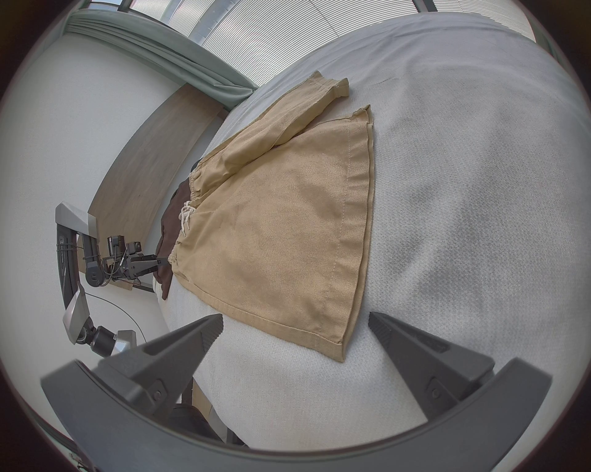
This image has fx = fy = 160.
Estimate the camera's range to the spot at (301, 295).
11.7 cm, roughly.

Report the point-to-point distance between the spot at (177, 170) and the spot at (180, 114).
Around 45.4 cm.

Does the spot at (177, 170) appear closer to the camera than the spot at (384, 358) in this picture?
Nope

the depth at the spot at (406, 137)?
10.3 cm, roughly.

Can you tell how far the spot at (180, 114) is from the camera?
Around 80.8 cm.

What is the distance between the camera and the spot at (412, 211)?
The camera is 8.8 cm from the spot at (412, 211).

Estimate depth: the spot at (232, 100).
I'd say 94.1 cm.

